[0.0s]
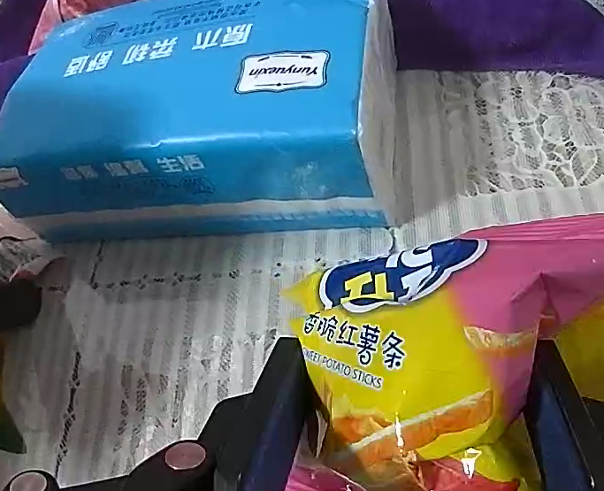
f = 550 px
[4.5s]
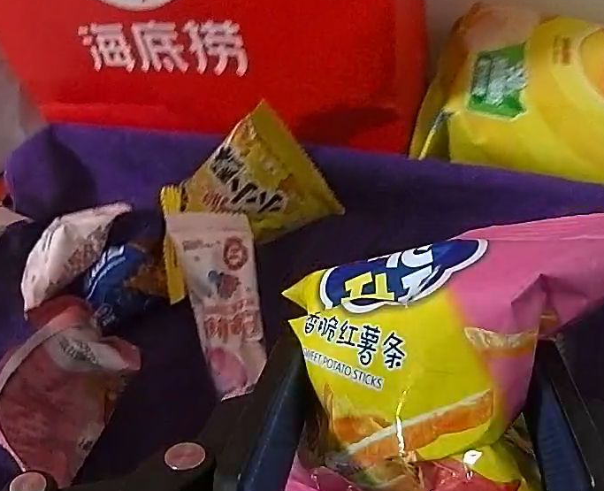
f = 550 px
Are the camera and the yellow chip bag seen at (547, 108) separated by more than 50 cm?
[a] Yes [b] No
b
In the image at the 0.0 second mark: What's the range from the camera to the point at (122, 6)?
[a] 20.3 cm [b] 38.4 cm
a
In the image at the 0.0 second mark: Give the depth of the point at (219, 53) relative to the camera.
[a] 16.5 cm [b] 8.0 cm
a
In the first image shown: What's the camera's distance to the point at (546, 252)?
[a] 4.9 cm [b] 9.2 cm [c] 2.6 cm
b
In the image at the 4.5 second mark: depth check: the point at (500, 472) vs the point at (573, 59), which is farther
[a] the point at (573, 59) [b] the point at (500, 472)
a
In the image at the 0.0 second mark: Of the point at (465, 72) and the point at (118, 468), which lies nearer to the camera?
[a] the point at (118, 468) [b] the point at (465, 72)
a
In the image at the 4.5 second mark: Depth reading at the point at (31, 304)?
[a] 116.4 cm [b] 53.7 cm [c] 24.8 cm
c
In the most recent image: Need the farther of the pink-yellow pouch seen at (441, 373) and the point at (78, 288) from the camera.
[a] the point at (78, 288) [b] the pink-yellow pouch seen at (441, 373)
a
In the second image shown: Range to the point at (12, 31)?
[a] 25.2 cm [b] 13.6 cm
a
